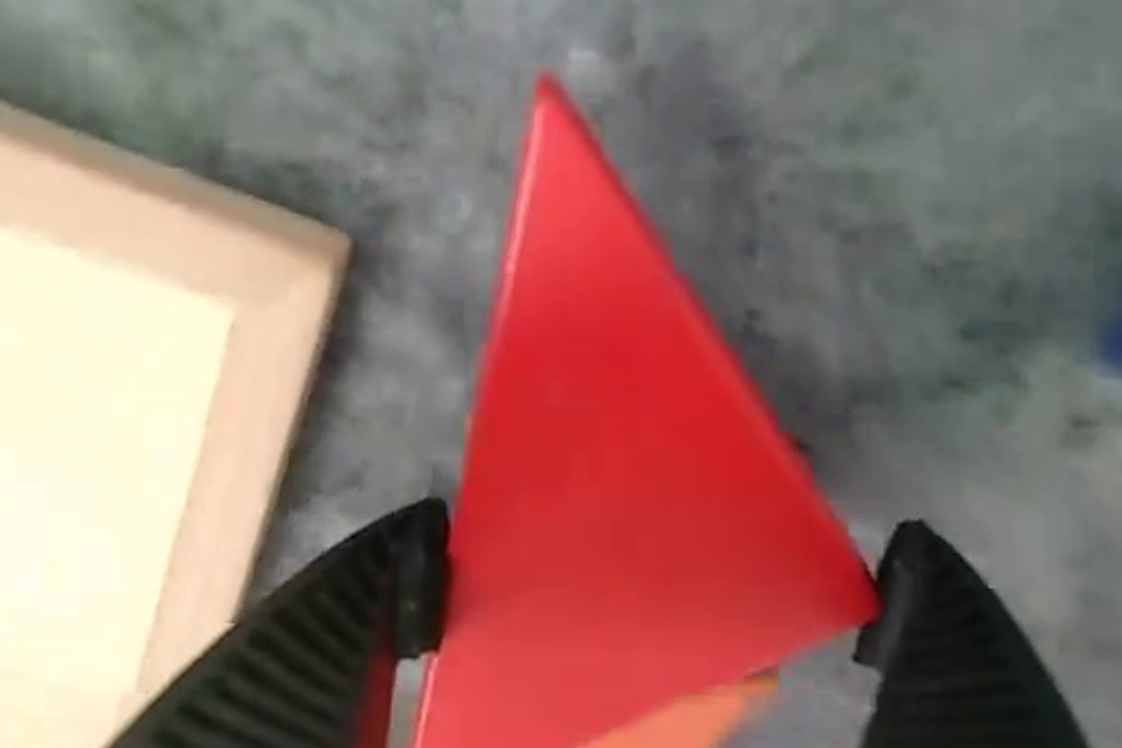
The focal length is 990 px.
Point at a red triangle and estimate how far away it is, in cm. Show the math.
Pixel: (652, 552)
Edge pixels: (467, 446), (828, 511)
Span in the image = √((828 − 467)² + (511 − 446)²) = 367 px
Physical span ≈ 3.8 cm
Depth = focal length × physical span ÷ span in the image = 990 × 3.8 ÷ 367 = 10.3 cm
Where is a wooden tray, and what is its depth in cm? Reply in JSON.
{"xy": [79, 329], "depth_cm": 12.2}
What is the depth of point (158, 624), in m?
0.134
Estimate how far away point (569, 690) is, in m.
0.118
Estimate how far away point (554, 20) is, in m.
0.105
